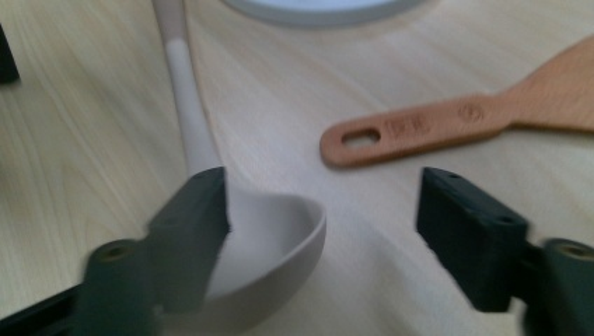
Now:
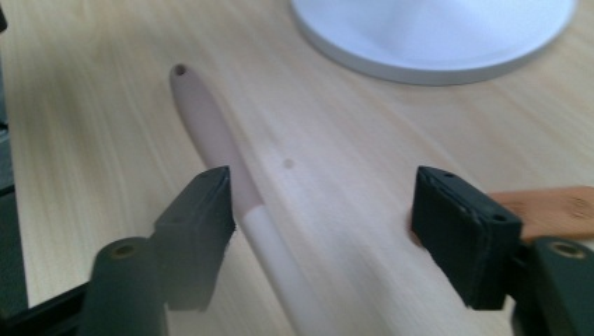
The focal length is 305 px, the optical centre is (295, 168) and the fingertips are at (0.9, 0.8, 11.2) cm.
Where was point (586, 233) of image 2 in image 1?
[478, 133]
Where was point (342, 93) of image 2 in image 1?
[256, 43]
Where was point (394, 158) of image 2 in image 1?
[312, 100]
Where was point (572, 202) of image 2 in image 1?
[467, 107]
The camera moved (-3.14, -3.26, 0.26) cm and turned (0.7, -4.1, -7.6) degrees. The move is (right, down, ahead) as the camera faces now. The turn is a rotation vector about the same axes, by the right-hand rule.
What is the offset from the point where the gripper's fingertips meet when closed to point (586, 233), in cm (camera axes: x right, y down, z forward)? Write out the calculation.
In image 1: (478, 133)
Lens distortion: small
With the camera's turn undone = (478, 133) rotated by (-0.7, 4.1, 7.6) degrees = (512, 162)
Parallax in x = 512 - 586 = -74 px
Pixels from centre = 512 - 295 = 217 px
Depth = (focal length * move right - pixels from centre * move ahead) / parallax = (305 * (-3.14) - 217 * 0.26) / (-74) = (-957.7 - 56.42) / (-74) = -1014.12 / (-74) = 13.7 cm
Right of the camera = (x - centre x) * depth / focal length = (586 - 295) * 13.7 / 305 = 13.1 cm
Down from the camera = (y - centre y) * depth / focal length = (233 - 168) * 13.7 / 305 = 2.9 cm
From the fingertips = (right, down, depth) - fingertips = (13.1, 2.9, 13.7) - (0.9, 0.8, 11.2) = (12.2, 2.1, 2.5) cm
Would the fingertips close on that exact spot? no
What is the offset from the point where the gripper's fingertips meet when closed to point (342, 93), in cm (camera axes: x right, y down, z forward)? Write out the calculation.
In image 1: (256, 43)
Lens distortion: small
With the camera's turn undone = (256, 43) rotated by (-0.7, 4.1, 7.6) degrees = (295, 45)
Parallax in y = 45 - 93 = -48 px
Pixels from centre = 45 - 168 = -123 px
Depth = (focal length * move down - pixels from centre * move ahead) / parallax = (305 * (-3.26) - (-123) * 0.26) / (-48) = (-994.3 - (-31.98)) / (-48) = -962.32 / (-48) = 20.0 cm
Right of the camera = (x - centre x) * depth / focal length = (342 - 295) * 20.0 / 305 = 3.1 cm
Down from the camera = (y - centre y) * depth / focal length = (93 - 168) * 20.0 / 305 = -4.9 cm
From the fingertips = (right, down, depth) - fingertips = (3.1, -4.9, 20.0) - (0.9, 0.8, 11.2) = (2.2, -5.7, 8.8) cm
Would the fingertips close on that exact spot? no
